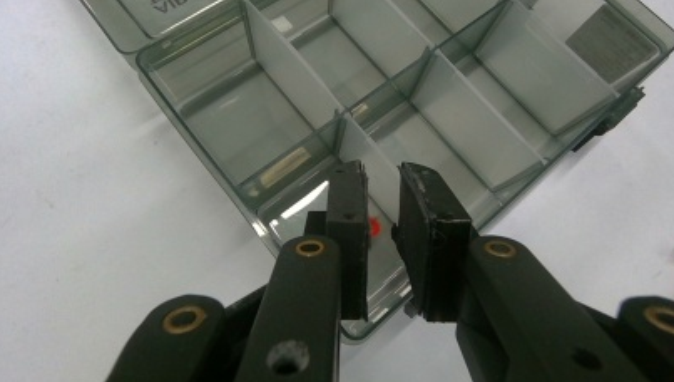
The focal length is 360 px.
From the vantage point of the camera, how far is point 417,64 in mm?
145

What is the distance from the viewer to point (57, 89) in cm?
17.2

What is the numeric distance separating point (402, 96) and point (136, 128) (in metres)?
0.126

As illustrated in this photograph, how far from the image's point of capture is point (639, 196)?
182mm

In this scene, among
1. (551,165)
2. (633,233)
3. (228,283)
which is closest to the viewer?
(551,165)

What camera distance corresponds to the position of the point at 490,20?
0.537ft

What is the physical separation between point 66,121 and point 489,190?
0.203m

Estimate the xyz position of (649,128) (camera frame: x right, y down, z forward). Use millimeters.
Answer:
(172, -34, 194)

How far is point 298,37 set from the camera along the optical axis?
0.188 metres

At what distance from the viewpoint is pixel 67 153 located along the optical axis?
0.540ft

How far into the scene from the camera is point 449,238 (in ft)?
0.205

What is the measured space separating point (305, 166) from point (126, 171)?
0.082 m

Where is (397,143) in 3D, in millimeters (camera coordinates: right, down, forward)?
(30, -23, 178)

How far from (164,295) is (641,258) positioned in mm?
223

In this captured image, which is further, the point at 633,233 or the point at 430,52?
the point at 633,233

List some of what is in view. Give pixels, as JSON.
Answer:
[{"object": "red pin", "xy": [373, 228]}]

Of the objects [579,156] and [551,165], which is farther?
[579,156]

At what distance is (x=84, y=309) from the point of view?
0.149m
